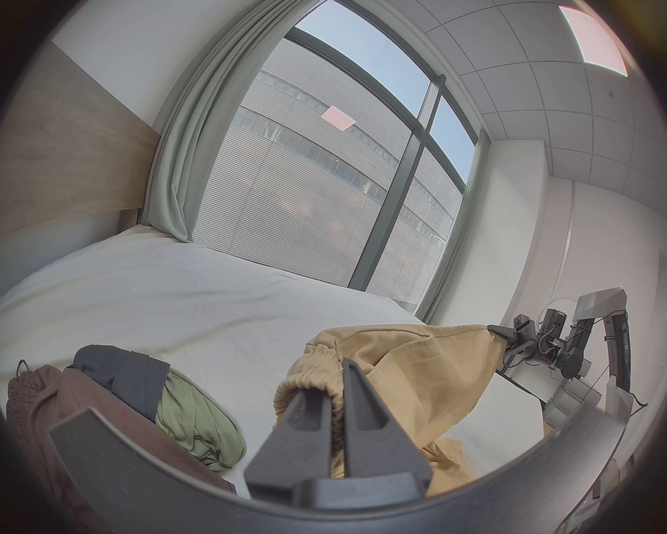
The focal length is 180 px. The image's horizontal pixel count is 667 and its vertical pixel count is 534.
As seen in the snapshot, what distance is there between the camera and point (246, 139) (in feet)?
2.858

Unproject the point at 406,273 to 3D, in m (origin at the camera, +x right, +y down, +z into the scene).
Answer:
(0.738, 0.057, 1.739)

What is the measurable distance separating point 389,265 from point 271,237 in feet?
3.415

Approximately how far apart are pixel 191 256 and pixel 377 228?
1333 millimetres

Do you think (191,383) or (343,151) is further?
(343,151)

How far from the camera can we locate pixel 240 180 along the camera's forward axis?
3.079ft

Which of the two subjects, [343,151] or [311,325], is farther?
[343,151]

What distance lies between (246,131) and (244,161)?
0.192m

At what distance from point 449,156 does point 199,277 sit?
7.883 feet

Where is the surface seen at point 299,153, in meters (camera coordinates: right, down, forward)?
(-0.219, -0.747, 1.050)

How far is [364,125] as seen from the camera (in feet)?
3.871

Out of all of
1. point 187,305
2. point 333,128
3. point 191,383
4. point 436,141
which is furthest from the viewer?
point 436,141

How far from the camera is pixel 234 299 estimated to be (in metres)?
0.532

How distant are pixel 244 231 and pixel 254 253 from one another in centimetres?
16.1

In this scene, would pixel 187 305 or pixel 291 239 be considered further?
pixel 291 239

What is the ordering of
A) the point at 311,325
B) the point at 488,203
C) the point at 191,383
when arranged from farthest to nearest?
the point at 488,203 > the point at 311,325 > the point at 191,383

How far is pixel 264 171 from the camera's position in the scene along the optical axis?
988mm

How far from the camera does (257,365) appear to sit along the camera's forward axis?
1.093ft

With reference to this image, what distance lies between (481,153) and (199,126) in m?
2.885

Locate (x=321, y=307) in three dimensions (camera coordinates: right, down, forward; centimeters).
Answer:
(-5.5, 17.9, 80.9)

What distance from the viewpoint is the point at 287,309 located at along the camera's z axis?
2.110ft

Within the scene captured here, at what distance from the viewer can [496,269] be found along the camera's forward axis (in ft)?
4.868

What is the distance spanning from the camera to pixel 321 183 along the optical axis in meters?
1.189
